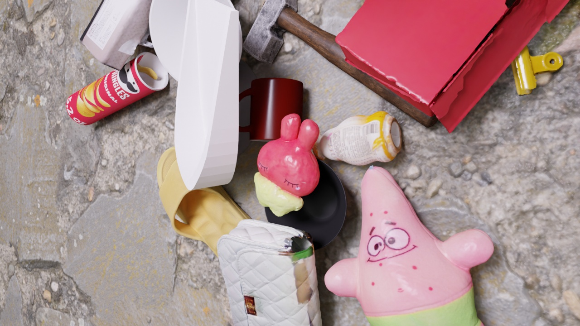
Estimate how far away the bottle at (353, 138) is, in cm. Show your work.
Opposite edges: (316, 146), (401, 134)
Actual size ≈ 10.9 cm
Size in the image = √((401 - 316)² + (146 - 134)²) = 86 px
Focal length ≈ 420 px
Distance from the camera = focal length · actual size / size in the image = 420 · 10.9 / 86 = 53.2 cm
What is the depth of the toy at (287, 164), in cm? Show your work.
Opposite edges: (288, 114), (287, 213)
Actual size ≈ 12.6 cm
Size in the image = √((288 - 287)² + (213 - 114)²) = 99 px
Distance from the camera = focal length · actual size / size in the image = 420 · 12.6 / 99 = 53.5 cm
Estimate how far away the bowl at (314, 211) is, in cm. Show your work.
Opposite edges: (268, 221), (329, 166)
Actual size ≈ 11.2 cm
Size in the image = √((329 - 268)² + (221 - 166)²) = 82 px
Distance from the camera = focal length · actual size / size in the image = 420 · 11.2 / 82 = 57.4 cm
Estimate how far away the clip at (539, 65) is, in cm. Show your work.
Opposite edges: (517, 93), (561, 56)
Actual size ≈ 6.1 cm
Size in the image = √((561 - 517)² + (93 - 56)²) = 57 px
Distance from the camera = focal length · actual size / size in the image = 420 · 6.1 / 57 = 44.9 cm
